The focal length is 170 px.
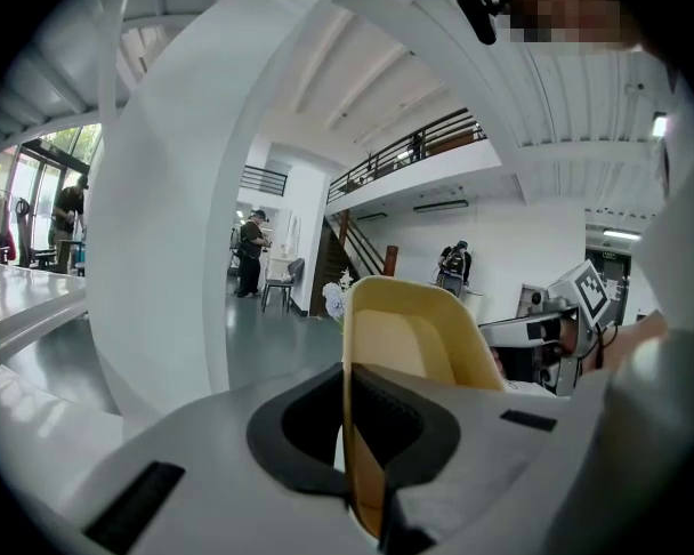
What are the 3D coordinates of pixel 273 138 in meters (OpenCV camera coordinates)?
(-2.224, -4.205, 4.177)

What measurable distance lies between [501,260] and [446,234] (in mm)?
1148

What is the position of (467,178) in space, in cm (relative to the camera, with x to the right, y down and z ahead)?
(171.0, -141.5, 197.1)

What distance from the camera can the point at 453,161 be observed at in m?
1.958

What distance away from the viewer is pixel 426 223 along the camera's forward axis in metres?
3.459

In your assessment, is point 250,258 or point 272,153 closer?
point 250,258

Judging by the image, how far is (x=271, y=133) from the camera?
4060 millimetres

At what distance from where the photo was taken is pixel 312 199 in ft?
8.020

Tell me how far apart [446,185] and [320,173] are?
7.115ft

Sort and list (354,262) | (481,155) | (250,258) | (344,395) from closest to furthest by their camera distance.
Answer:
(344,395), (481,155), (250,258), (354,262)

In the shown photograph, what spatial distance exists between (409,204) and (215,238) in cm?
406.7

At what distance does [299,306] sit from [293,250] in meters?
1.039

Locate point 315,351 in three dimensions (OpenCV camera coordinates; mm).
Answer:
(-307, 719, 1591)

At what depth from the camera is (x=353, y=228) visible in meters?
4.365

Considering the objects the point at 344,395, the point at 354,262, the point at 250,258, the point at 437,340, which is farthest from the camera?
the point at 354,262

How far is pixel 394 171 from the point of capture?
117.51 inches

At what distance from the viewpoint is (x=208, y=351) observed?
22.3cm

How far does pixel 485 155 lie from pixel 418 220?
6.868ft

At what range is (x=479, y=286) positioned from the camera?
8.395 ft

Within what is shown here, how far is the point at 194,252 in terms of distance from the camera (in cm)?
18.6

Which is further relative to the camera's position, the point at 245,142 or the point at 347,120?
the point at 347,120

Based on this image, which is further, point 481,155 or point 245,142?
point 481,155

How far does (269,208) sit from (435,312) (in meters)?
5.403
